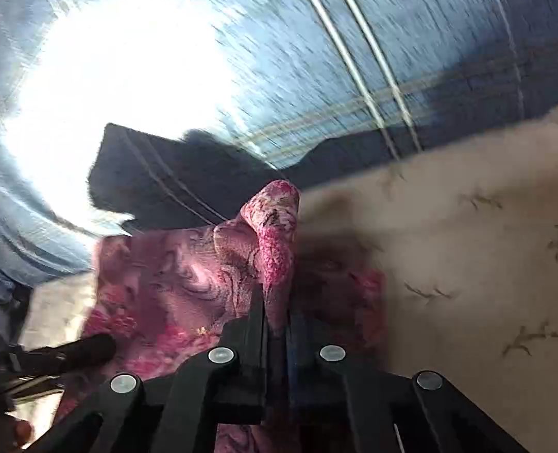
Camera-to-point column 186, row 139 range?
Seen from the camera, point column 186, row 139 lies at a depth of 19.4 cm.
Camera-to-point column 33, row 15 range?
Seen from the camera, point column 33, row 15 lies at a depth of 15.2 cm.
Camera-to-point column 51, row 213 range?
Seen from the camera, point column 51, row 213 lies at a depth of 28.6 cm.
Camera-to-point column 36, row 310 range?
Seen from the camera, point column 36, row 310 lies at a depth of 36.9 cm.
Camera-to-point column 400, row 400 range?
Seen from the camera, point column 400, row 400 lies at a depth of 6.6 cm.
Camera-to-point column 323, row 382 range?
Seen from the camera, point column 323, row 382 lies at a depth of 7.5 cm.
